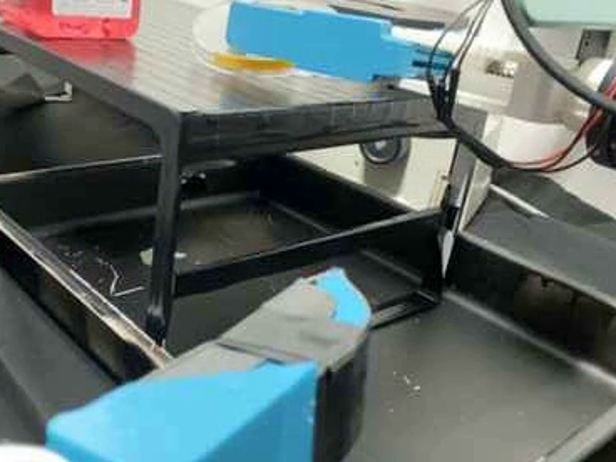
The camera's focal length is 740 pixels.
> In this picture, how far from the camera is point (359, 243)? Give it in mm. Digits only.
451
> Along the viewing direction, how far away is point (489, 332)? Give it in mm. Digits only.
493
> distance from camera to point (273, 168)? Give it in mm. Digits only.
642
